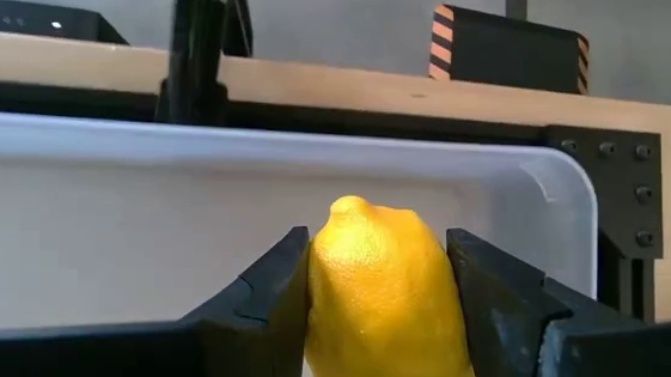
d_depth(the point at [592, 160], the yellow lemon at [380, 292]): 78 mm
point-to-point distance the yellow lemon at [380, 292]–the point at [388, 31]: 1083 mm
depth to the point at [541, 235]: 147 mm
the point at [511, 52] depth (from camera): 1152 mm
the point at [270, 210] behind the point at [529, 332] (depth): 107 mm
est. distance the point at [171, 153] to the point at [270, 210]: 48 mm
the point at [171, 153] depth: 143 mm
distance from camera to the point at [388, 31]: 1062 mm
